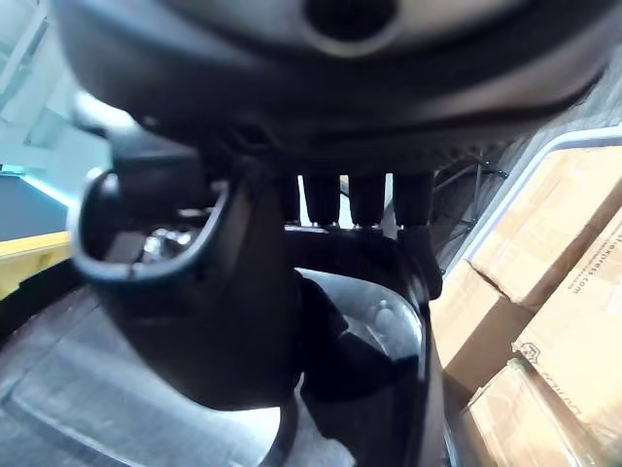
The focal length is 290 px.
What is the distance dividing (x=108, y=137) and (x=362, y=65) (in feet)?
0.15

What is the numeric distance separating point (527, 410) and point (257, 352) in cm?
34.2

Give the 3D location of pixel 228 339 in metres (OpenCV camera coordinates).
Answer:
(-0.018, 0.020, 0.058)

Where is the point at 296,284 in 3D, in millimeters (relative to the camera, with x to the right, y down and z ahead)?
(-6, 13, 81)

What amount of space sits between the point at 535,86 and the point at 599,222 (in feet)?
1.18

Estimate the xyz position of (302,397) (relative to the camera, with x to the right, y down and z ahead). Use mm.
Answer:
(-4, 44, 82)

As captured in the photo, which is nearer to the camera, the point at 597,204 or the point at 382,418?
the point at 382,418

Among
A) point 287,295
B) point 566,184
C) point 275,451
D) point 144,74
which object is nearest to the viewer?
point 144,74

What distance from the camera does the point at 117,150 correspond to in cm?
5.3

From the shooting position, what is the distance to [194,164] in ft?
0.17

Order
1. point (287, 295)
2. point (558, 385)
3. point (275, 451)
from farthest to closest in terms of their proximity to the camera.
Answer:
1. point (558, 385)
2. point (275, 451)
3. point (287, 295)

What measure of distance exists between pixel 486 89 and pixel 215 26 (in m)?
0.04

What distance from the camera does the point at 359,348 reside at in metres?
0.09

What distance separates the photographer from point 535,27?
0.04 meters

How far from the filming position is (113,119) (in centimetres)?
5.4

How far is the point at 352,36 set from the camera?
0.136 ft

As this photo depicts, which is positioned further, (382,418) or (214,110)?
(382,418)

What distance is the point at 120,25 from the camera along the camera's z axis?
0.04 metres

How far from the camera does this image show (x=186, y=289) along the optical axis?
0.05 metres

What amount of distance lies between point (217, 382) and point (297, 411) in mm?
33

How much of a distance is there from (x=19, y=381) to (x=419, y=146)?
8.53 inches

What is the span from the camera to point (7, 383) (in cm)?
14.6

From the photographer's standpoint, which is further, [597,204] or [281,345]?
[597,204]
